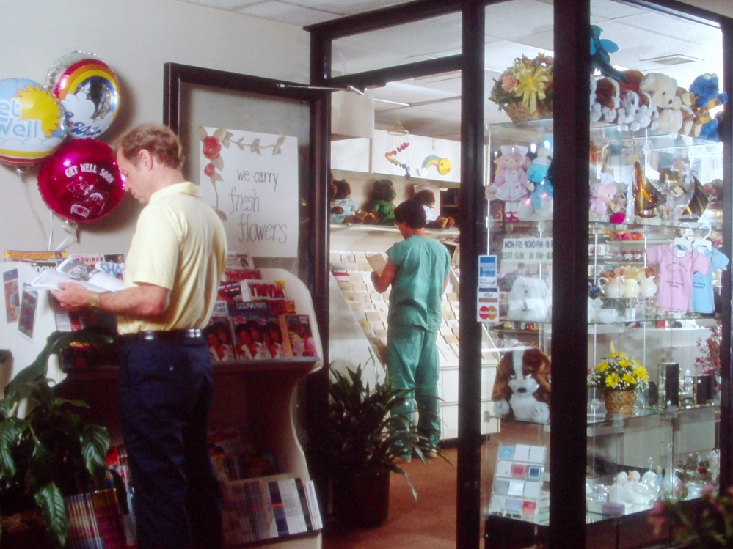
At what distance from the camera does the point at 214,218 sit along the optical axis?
3.04 metres

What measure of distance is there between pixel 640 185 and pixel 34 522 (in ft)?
8.65

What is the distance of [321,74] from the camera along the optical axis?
14.1 feet

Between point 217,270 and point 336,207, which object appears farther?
point 336,207

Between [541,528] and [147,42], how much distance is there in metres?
2.48

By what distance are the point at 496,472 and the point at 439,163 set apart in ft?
15.0

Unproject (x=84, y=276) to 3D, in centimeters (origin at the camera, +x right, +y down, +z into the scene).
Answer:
(-91, 1, 296)

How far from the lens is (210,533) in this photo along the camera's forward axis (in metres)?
3.19

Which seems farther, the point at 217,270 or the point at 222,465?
the point at 222,465

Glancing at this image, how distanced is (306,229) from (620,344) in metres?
1.51

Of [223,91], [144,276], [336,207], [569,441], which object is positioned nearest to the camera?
[144,276]

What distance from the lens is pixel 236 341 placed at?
3585mm

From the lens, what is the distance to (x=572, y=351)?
11.0 ft

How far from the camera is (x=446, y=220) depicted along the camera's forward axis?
743cm

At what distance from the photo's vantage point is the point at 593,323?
3563 mm

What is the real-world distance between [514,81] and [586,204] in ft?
1.95

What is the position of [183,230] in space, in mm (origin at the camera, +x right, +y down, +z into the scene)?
(-574, -138, 2877)

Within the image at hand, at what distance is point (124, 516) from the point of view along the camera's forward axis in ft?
10.6

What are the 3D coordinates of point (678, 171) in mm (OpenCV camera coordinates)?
(1363, -452, 4023)

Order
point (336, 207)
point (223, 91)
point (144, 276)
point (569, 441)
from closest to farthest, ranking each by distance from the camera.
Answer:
point (144, 276) → point (569, 441) → point (223, 91) → point (336, 207)

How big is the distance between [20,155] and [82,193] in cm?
25

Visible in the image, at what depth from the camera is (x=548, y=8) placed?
3.53 meters

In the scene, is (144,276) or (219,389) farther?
(219,389)
